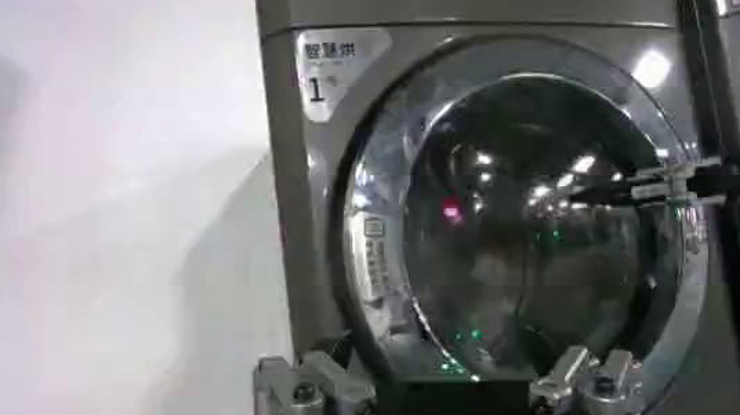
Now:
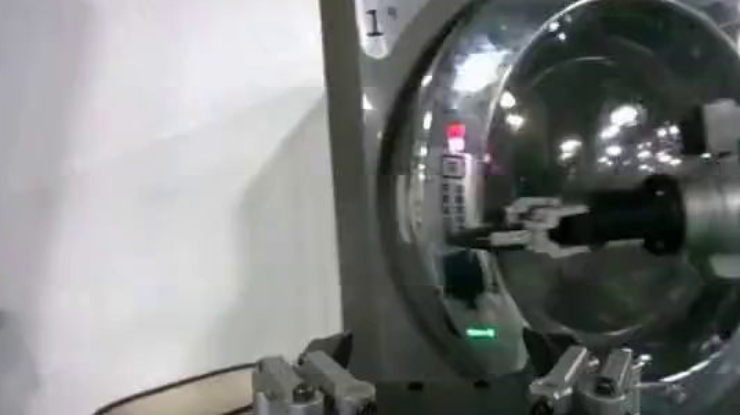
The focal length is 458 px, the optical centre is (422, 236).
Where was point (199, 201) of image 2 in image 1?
[137, 268]
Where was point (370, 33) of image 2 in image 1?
[313, 99]
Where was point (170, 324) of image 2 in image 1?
[103, 402]
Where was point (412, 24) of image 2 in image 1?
[350, 92]
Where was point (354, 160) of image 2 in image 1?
[301, 217]
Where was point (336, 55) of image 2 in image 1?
[280, 120]
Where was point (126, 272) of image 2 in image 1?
[52, 348]
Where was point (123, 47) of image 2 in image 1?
[55, 114]
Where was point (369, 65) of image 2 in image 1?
[313, 128]
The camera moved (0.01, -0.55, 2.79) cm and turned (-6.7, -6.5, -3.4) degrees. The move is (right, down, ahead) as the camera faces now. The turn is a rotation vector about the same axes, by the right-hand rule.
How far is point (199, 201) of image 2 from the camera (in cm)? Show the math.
Same point in image 1: (137, 268)
Lens distortion: small
With the camera's turn undone = (137, 268) rotated by (6.7, 6.5, 3.4) degrees = (205, 200)
Parallax in x = 205 − 199 = 6 px, too small to triangulate
Depth by eye ≈ 129.0 cm
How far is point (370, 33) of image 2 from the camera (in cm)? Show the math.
Same point in image 1: (313, 99)
Lens distortion: small
With the camera's turn undone = (313, 99) rotated by (6.7, 6.5, 3.4) degrees = (373, 37)
Parallax in y = 37 − 33 = 4 px, too small to triangulate
Depth by eye ≈ 55.0 cm
